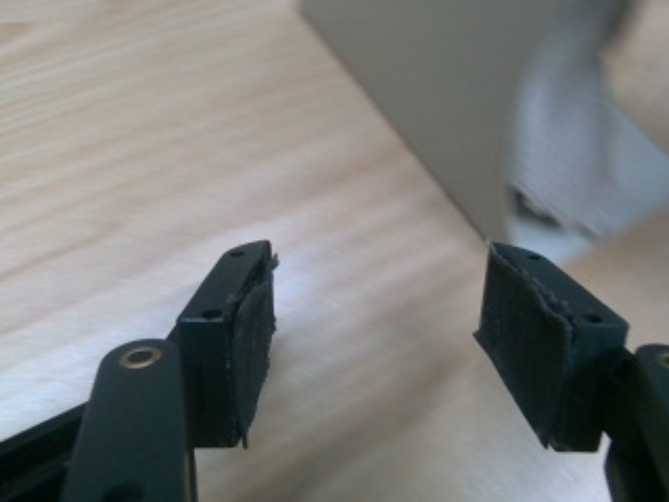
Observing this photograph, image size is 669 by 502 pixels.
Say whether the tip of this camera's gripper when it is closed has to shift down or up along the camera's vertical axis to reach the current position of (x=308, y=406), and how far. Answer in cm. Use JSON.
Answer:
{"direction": "down", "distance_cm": 3.0}

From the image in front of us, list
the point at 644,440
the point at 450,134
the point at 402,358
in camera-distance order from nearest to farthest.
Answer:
the point at 644,440, the point at 402,358, the point at 450,134

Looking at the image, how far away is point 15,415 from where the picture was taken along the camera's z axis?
9.9 cm

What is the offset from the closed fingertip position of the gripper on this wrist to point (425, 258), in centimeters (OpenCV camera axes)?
(1.6, -0.4, 1.9)

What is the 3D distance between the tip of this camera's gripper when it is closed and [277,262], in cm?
2.8

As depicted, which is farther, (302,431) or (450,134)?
(450,134)

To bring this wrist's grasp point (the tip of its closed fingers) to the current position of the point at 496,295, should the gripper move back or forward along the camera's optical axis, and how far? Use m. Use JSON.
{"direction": "back", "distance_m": 0.022}

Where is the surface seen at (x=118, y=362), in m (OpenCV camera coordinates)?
(-0.030, 0.016, 0.063)

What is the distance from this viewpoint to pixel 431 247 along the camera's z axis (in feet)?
0.438

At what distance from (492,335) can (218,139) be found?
0.101 m

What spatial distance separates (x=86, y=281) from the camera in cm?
11.6

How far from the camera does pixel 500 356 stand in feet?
0.294

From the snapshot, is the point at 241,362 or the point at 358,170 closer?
the point at 241,362

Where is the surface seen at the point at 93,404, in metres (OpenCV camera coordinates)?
(-0.030, 0.019, 0.055)

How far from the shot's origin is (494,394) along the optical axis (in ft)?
0.374

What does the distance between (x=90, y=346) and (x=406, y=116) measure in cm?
11.4

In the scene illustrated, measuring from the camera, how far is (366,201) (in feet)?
0.456

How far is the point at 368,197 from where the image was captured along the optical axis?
0.140 metres

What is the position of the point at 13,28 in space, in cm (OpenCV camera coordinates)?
(-11.3, -7.8, 15.7)

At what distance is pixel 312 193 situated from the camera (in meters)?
0.138

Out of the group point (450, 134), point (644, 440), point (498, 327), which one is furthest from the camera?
point (450, 134)

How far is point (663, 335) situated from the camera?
12.7 cm

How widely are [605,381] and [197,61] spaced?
0.508 ft

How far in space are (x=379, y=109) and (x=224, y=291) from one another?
0.352 ft

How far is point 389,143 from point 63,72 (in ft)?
0.367

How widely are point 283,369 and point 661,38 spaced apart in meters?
0.217

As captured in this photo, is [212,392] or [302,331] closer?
[212,392]
